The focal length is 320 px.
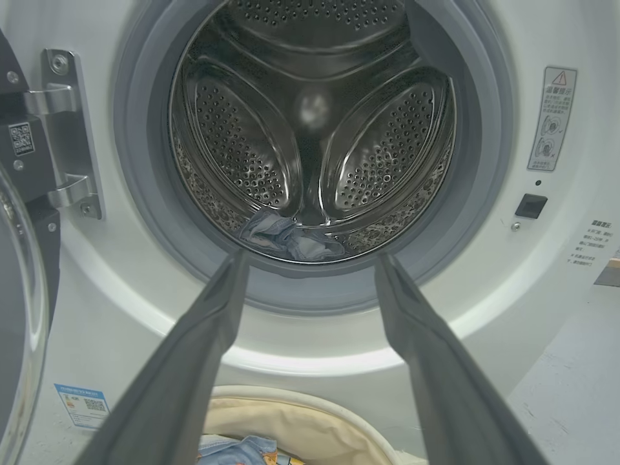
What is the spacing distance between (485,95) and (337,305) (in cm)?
24.7

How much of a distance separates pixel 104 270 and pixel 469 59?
0.382 meters

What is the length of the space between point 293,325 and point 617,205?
0.340 meters

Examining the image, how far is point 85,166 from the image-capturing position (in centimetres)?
26.8

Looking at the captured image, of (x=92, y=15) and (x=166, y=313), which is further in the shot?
(x=166, y=313)

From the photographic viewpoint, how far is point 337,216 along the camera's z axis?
493 mm

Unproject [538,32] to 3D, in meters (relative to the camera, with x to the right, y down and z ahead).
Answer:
(0.161, -0.140, 0.207)

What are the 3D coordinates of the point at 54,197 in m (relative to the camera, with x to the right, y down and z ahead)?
(-0.204, -0.028, 0.253)

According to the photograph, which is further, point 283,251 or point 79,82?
point 283,251

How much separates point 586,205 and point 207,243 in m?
0.365

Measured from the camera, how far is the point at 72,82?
0.231 metres

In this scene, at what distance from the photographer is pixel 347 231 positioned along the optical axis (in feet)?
1.524

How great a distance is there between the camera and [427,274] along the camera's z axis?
32.6 centimetres

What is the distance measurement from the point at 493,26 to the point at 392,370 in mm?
355

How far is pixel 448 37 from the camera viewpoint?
21.5cm

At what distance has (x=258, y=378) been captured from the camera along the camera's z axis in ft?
1.309

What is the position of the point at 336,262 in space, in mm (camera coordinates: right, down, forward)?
(35, 39, 408)

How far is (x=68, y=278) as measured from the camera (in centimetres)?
32.6

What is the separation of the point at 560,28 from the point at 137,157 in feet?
1.104

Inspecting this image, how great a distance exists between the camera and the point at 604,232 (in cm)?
27.3

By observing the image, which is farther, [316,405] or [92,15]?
[316,405]
